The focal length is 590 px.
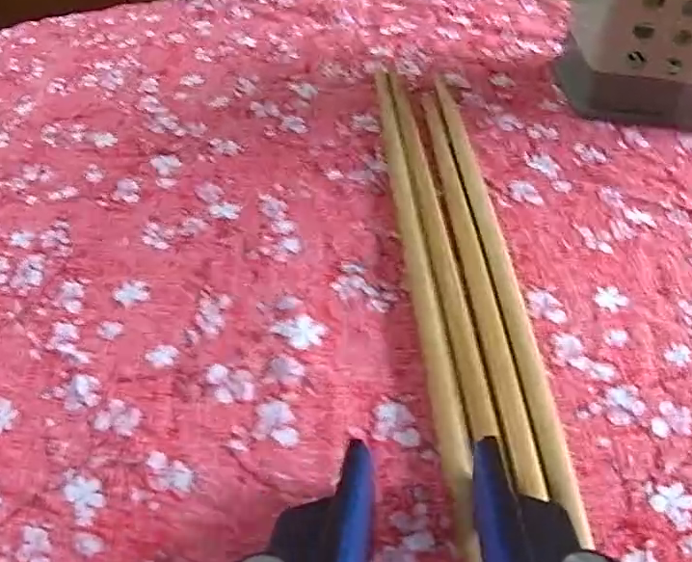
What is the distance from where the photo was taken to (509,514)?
90 millimetres

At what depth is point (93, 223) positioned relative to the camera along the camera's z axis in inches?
7.98

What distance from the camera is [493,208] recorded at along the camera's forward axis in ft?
0.66

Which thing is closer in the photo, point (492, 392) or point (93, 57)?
point (492, 392)

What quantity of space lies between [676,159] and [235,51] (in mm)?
218

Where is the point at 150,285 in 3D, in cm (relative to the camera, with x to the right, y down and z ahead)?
(-6.2, 0.1, 18.1)

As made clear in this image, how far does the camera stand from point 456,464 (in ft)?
0.44

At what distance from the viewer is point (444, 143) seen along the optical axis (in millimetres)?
221

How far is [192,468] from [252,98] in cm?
17.1

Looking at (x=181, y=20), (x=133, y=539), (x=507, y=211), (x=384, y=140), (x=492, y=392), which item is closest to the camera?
(x=133, y=539)

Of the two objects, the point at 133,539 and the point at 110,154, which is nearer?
the point at 133,539

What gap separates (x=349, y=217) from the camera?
198mm

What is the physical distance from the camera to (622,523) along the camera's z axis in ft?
0.40

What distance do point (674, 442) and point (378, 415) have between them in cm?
8.0

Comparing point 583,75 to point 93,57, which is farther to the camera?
point 93,57

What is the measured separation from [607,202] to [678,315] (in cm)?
5.6

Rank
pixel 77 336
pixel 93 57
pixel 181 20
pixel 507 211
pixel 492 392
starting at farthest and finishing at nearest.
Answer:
1. pixel 181 20
2. pixel 93 57
3. pixel 507 211
4. pixel 77 336
5. pixel 492 392

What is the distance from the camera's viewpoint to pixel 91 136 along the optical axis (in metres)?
0.24

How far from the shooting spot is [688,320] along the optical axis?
164 millimetres

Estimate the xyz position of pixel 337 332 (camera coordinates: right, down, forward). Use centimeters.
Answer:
(-0.2, 1.4, 16.6)

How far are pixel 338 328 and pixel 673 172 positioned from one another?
0.16 m

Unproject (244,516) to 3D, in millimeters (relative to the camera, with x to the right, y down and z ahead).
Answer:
(-25, 54, 130)

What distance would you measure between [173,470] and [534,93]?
0.22 m
